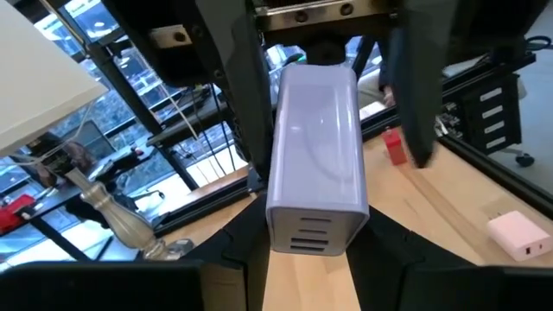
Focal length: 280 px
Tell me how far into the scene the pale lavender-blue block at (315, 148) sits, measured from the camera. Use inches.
~3.2 inches
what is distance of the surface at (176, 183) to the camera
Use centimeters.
~342.4 centimeters
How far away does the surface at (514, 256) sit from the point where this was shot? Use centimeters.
~31.3 centimeters
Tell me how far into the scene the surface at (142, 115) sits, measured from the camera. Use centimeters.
~111.8 centimeters
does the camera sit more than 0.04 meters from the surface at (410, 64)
yep
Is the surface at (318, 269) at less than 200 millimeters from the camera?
nope
